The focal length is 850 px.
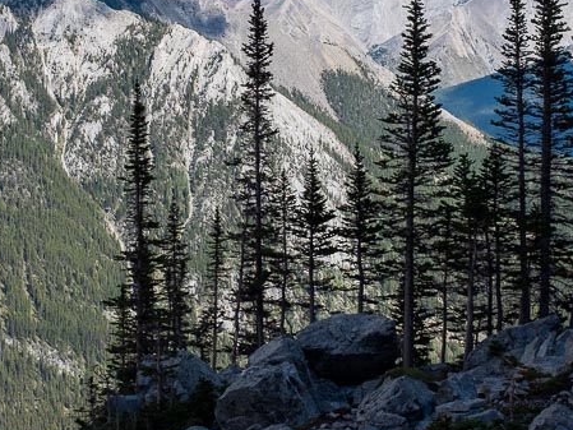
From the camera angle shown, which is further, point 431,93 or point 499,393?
point 431,93

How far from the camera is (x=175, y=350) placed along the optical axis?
61.9 m

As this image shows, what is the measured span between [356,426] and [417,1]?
89.8 feet

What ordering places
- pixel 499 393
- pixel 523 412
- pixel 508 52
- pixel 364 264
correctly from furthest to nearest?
pixel 364 264 → pixel 508 52 → pixel 499 393 → pixel 523 412

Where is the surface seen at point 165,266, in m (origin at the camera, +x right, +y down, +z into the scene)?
(-7.91, 3.26, 56.02)

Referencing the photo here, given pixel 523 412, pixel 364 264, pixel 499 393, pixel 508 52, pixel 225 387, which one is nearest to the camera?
pixel 523 412

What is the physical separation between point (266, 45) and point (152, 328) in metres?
18.0

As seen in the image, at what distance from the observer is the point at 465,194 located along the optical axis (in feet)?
154

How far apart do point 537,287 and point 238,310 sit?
24.6m

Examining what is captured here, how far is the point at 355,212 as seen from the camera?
59287 mm

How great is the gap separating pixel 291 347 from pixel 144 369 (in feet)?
23.4

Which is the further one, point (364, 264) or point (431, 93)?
point (364, 264)

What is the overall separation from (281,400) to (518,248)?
59.8 ft

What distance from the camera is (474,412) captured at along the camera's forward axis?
1083 inches

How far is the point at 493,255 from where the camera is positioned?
54858 mm

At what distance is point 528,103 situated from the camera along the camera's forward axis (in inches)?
1948

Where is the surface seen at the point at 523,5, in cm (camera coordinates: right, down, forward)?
(1389, -1226, 4934)

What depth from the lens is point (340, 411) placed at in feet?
120

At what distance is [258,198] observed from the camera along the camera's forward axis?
5180cm

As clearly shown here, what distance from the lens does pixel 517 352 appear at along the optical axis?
41.2m

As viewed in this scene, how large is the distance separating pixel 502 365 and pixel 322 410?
830 centimetres

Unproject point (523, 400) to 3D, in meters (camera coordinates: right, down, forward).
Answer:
(8.28, 6.39, 30.91)

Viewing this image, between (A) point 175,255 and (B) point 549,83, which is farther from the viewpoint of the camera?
(A) point 175,255
